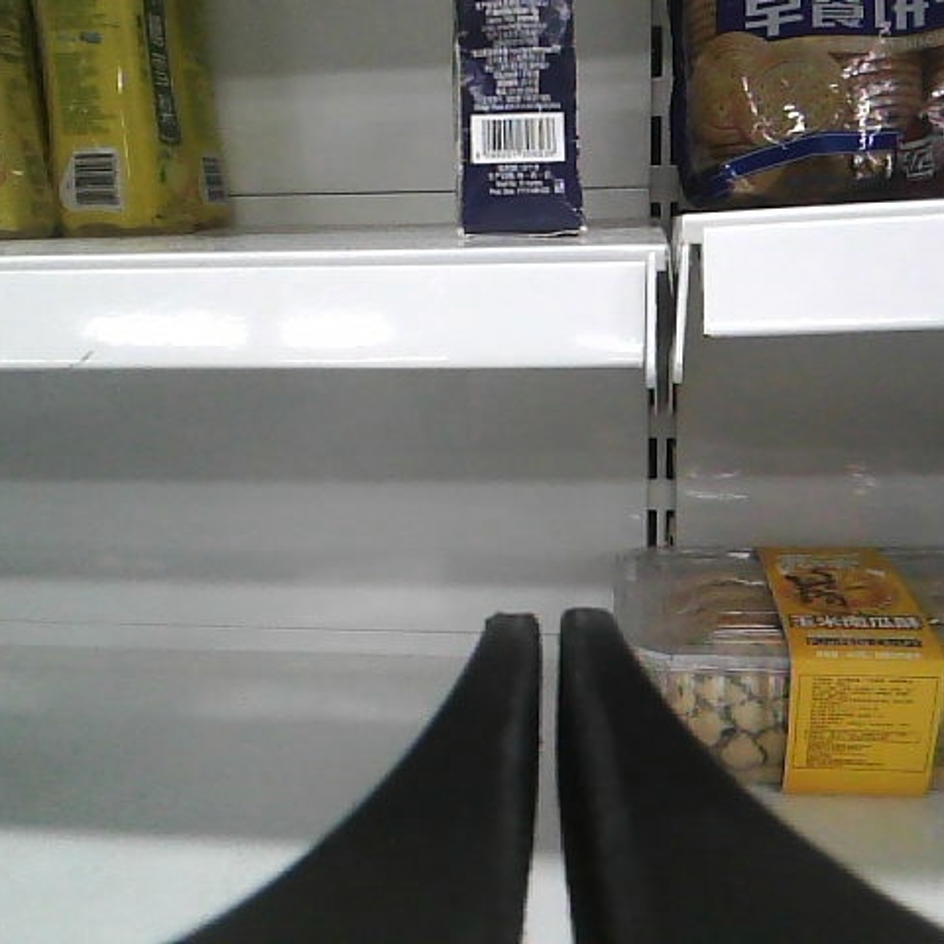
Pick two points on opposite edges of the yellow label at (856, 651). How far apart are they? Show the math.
True span ≈ 14.5 cm
Edge pixels: (846, 548), (871, 793)
Apparent span = √((871 − 846)² + (793 − 548)²) = 246 px
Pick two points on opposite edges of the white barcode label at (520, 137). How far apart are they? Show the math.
True span ≈ 3.0 cm
Edge pixels: (472, 139), (562, 137)
Apparent span = √((562 − 472)² + (139 − 137)²) = 90 px
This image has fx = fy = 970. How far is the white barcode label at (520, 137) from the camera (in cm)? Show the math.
Depth = focal length × true span ÷ apparent span = 970 × 3.0 ÷ 90 = 32.3 cm
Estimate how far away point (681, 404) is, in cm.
61.0
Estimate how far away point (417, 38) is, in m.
0.582
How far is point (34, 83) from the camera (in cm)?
47.7
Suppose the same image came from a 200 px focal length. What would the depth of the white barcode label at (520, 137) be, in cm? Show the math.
Depth = focal length × true span ÷ apparent span = 200 × 3.0 ÷ 90 = 6.7 cm
